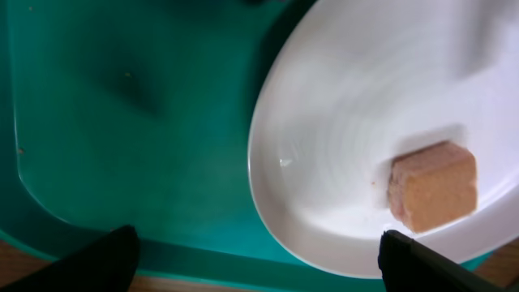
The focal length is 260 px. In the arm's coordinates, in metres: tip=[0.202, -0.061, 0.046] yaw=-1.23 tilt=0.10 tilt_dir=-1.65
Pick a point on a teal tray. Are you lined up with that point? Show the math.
Teal tray: at (134, 74)
Going straight down, the gripper lands at: (252, 186)
Gap right in the image ≈ -0.050 m
Gap up in the image ≈ 0.047 m
Image right, in the arm's axes = (cos(yaw), sin(yaw)) = (cos(-1.23), sin(-1.23)) = (0.334, -0.942)
Image up, in the arm's axes = (-sin(yaw), cos(yaw)) = (0.942, 0.334)
Move = gap right × image right + gap up × image up = -0.050 × (0.334, -0.942) + 0.047 × (0.942, 0.334) = (0.028, 0.063) m
Target = tip + move = (0.202, -0.061) + (0.028, 0.063) = (0.230, 0.002) m
Distance to move = √(0.028² + 0.063²) = 0.069 m
Lined up (within 0.02 m)? 0.069 ≥ 0.02, so no
